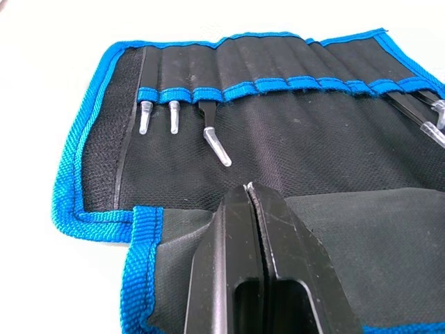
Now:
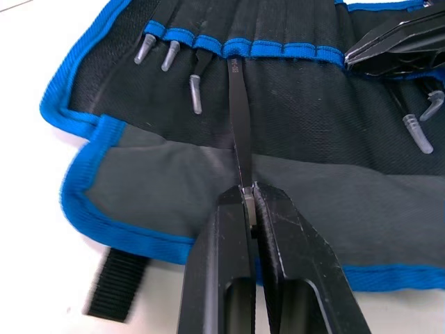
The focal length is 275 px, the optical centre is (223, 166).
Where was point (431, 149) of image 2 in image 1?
out of view
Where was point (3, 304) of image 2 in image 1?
out of view
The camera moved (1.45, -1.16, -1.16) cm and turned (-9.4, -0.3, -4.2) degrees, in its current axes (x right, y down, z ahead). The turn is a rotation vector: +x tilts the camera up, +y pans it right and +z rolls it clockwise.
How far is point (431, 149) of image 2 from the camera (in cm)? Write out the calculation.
Same point in image 1: out of view, so can't triangulate
Depth by eye ≈ 13.3 cm
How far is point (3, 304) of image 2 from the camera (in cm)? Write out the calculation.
Same point in image 1: out of view, so can't triangulate
Depth by eye ≈ 8.9 cm
